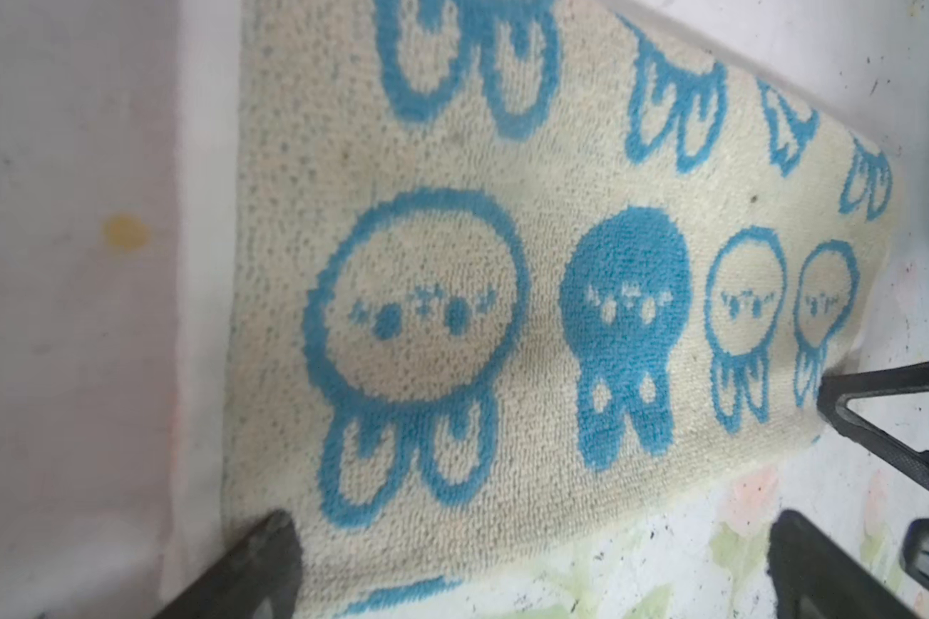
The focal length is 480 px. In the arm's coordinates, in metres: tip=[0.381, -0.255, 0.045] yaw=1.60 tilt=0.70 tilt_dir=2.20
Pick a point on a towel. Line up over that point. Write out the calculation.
Towel: pixel (560, 242)
Going straight down, the gripper lands at: (468, 487)
Error right in the picture ≈ 0.025 m
Error up in the picture ≈ 0.054 m
Picture right, in the arm's axes = (cos(yaw), sin(yaw)) = (cos(1.60), sin(1.60)) = (-0.029, 1.000)
Picture up, in the arm's axes = (-sin(yaw), cos(yaw)) = (-1.000, -0.029)
Move = error right * picture right + error up * picture up = 0.025 * (-0.029, 1.000) + 0.054 * (-1.000, -0.029) = (-0.055, 0.023) m
Target = tip + move = (0.381, -0.255) + (-0.055, 0.023) = (0.326, -0.232) m
Length of the move = sqrt((-0.055)^2 + 0.023^2) = 0.060 m
Already lined up (within 0.02 m)? 0.060 >= 0.02, so no
